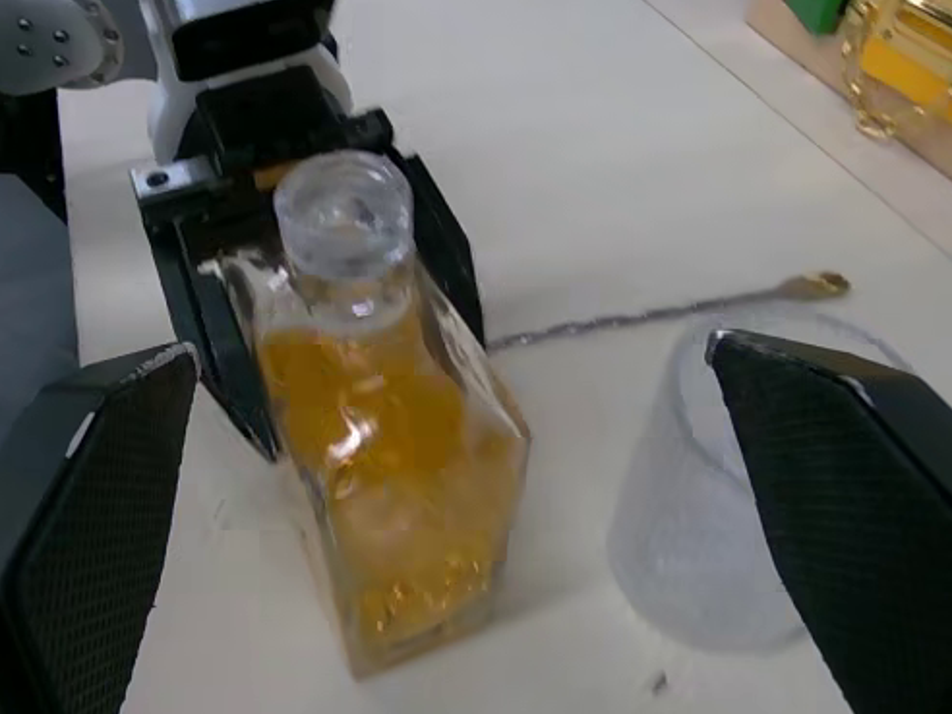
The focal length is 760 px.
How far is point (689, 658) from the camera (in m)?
0.240
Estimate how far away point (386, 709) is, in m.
0.233
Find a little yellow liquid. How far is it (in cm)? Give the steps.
Location: (415, 467)
Edge pixels: (322, 497), (518, 436)
Span in pixels = √((518 − 322)² + (497 − 436)²) = 205 px
Physical span ≈ 5.0 cm
Depth = focal length × physical span ÷ span in pixels = 760 × 5.0 ÷ 205 = 18.5 cm
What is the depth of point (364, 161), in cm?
15.4
